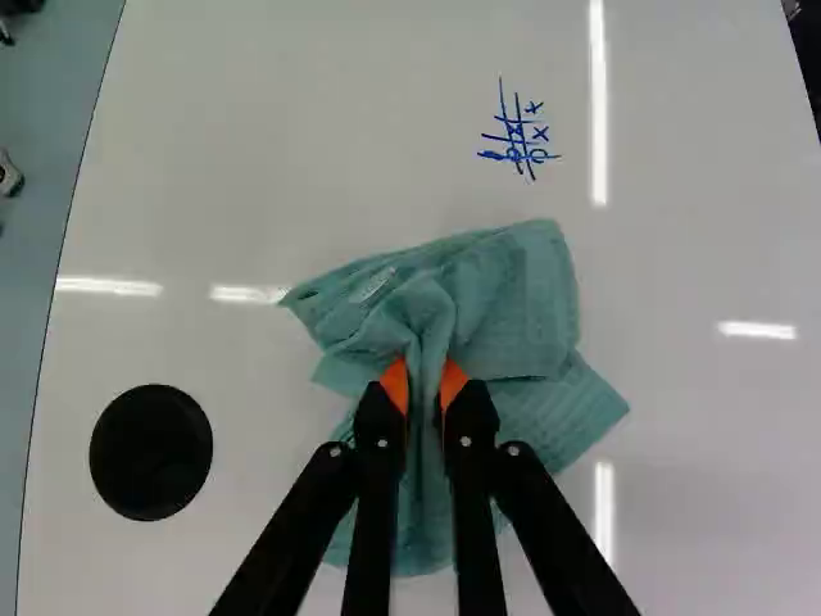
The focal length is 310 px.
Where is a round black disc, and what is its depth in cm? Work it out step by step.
Location: (152, 442)
Edge pixels: (151, 385), (151, 520)
Apparent span = 520 − 385 = 135 px
Physical span ≈ 9.1 cm
Depth = focal length × physical span / apparent span = 310 × 9.1 / 135 = 20.9 cm
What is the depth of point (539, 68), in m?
0.243
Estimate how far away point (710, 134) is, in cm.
23.3
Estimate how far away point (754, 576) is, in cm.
19.1
